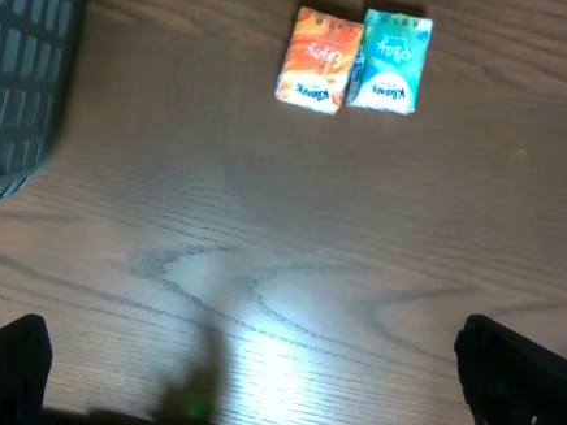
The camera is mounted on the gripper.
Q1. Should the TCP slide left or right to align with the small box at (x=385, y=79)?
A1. right

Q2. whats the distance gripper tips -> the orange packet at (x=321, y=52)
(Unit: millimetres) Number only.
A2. 282

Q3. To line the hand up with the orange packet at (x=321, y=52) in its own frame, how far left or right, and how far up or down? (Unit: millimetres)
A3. 57 to the right, 25 up

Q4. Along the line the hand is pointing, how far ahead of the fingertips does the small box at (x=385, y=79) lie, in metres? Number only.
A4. 0.26

